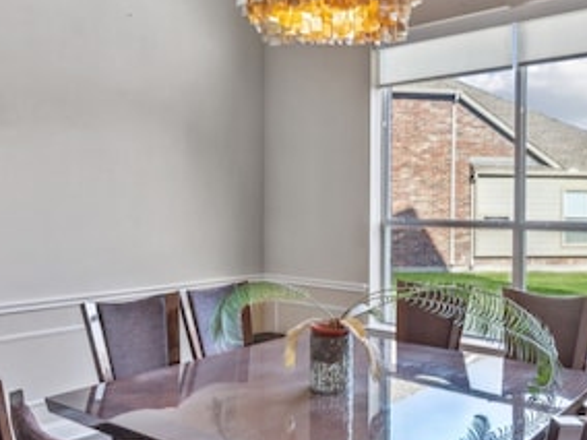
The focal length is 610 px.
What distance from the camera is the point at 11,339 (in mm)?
3529

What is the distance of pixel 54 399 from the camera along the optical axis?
6.62 ft

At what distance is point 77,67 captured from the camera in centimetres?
373

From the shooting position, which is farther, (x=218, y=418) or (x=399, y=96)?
(x=399, y=96)

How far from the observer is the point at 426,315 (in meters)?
2.86

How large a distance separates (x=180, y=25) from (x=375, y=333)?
244 cm

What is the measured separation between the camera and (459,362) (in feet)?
7.83

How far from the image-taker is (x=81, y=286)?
378 centimetres

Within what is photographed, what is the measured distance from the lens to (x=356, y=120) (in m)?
4.22

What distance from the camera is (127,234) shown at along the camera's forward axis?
3977 mm

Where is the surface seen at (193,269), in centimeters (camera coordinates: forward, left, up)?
(435, 67, -34)

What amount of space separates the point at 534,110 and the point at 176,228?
95.5 inches

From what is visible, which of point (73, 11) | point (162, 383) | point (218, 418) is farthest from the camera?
point (73, 11)

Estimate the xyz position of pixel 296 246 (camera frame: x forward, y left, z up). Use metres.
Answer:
(4.61, -0.04, -0.20)

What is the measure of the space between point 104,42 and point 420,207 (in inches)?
88.1

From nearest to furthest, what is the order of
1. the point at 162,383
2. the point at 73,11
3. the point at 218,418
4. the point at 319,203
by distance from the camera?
1. the point at 218,418
2. the point at 162,383
3. the point at 73,11
4. the point at 319,203

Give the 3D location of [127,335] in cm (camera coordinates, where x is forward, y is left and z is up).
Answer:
(263, 67, -47)

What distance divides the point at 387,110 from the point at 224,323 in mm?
2279

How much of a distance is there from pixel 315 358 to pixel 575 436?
1053mm

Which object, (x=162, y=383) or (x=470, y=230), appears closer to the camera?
(x=162, y=383)

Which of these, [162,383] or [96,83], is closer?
[162,383]

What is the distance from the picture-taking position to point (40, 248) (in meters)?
3.61

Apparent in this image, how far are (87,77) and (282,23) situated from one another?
1.86 meters
